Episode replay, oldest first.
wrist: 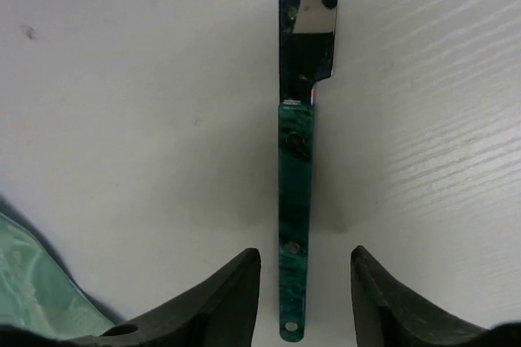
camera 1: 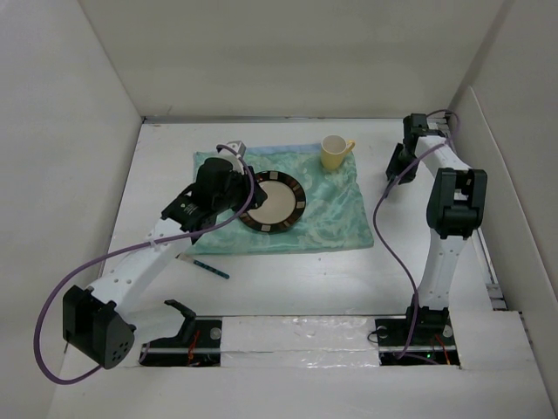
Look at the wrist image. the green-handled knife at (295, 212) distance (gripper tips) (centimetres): 1.7
